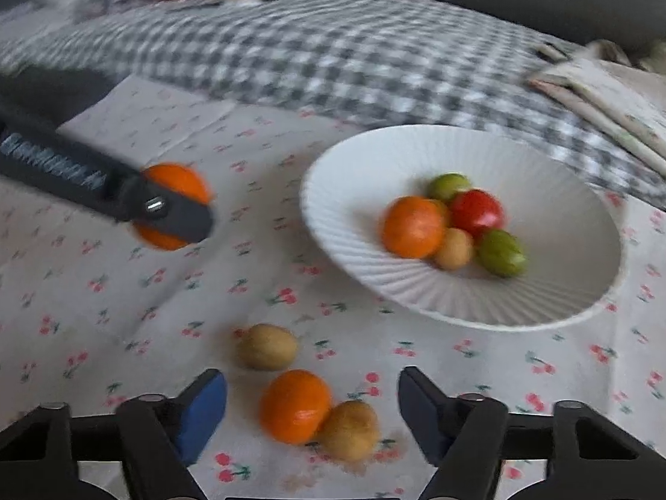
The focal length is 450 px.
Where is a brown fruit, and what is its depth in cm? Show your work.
Position in the image: (350, 429)
Opposite edges: (325, 418), (377, 446)
Size in pixels = √((377 − 325)² + (446 − 418)²) = 59 px
Physical size ≈ 2.6 cm
Depth = focal length × physical size / size in pixels = 450 × 2.6 / 59 = 19.8 cm
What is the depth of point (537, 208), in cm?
30.1
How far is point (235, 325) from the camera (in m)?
0.251
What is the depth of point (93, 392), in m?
0.214
